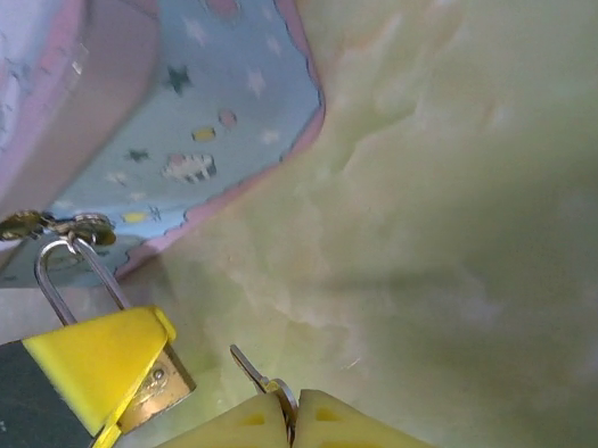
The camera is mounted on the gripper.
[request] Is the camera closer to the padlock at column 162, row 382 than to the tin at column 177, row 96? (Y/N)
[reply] N
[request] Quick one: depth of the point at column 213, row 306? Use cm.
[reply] 17.1 centimeters
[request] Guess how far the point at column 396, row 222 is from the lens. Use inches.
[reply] 4.7 inches
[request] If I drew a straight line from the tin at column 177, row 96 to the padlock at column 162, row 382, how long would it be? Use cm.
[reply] 9.7 centimeters
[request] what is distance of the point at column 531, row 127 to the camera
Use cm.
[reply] 9.9 centimeters
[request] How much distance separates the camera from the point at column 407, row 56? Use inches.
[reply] 4.8 inches
